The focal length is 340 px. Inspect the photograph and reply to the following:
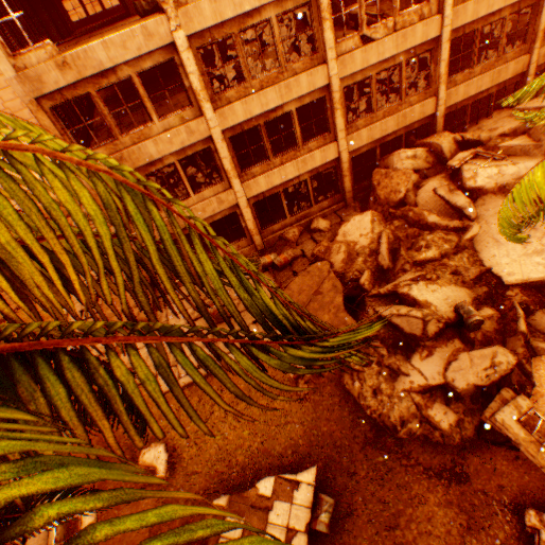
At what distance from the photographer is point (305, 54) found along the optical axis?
44.7 feet

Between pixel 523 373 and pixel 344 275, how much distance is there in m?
6.43

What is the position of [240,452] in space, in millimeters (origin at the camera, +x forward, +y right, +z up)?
(10328, -1011, -5595)

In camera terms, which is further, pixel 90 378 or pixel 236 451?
pixel 236 451

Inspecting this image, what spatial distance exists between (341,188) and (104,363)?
48.8 ft

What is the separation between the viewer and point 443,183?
558 inches

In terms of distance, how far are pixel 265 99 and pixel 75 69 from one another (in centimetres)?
618

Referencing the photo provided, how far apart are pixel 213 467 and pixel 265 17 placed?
1457 centimetres

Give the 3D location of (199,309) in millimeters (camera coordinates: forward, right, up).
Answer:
(2389, -516, -263)

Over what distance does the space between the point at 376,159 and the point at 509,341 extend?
9764mm

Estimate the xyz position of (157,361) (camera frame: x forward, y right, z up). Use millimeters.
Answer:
(2024, -695, -538)

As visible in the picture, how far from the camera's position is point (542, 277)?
1138 centimetres

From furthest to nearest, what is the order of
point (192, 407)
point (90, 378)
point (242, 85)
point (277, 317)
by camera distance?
point (242, 85)
point (90, 378)
point (277, 317)
point (192, 407)

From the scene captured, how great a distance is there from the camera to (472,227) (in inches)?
484

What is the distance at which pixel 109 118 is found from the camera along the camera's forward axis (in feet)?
37.7

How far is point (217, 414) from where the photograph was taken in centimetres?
1109

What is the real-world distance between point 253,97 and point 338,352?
1216 centimetres

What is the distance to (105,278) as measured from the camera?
6.81ft

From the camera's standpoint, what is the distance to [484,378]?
9.25m

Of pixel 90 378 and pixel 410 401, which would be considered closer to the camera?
pixel 90 378

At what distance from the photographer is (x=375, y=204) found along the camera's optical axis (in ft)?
51.6

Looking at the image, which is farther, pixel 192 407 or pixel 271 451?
pixel 271 451

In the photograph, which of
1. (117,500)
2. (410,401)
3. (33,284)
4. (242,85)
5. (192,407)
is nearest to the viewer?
(117,500)
